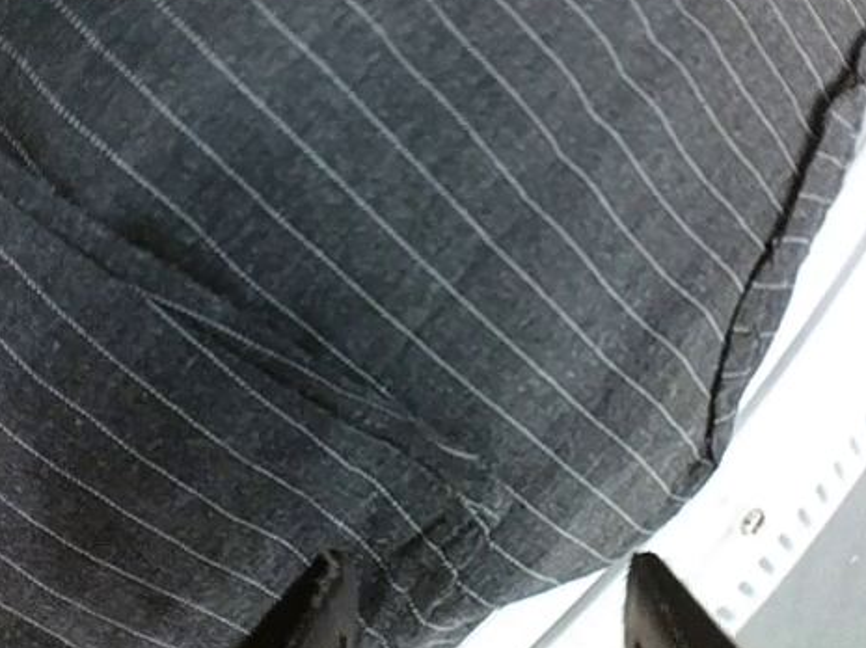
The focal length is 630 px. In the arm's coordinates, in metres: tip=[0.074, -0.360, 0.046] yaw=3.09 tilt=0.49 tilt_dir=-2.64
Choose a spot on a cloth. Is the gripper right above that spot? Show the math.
Cloth: at (358, 161)
Going straight down, the gripper lands at: (427, 494)
Error right in the picture ~ -0.010 m
Error up in the picture ~ 0.067 m
Picture right, in the arm's axes = (cos(yaw), sin(yaw)) = (cos(3.09), sin(3.09)) = (-0.999, 0.052)
Picture up, in the arm's axes = (-sin(yaw), cos(yaw)) = (-0.052, -0.999)
Move = error right * picture right + error up * picture up = -0.010 * (-0.999, 0.052) + 0.067 * (-0.052, -0.999) = (0.007, -0.067) m
Target = tip + move = (0.074, -0.360) + (0.007, -0.067) = (0.081, -0.427) m
Length of the move = sqrt(0.007**2 + (-0.067)**2) = 0.067 m
Lined up (within 0.02 m)? 0.067 >= 0.02, so no
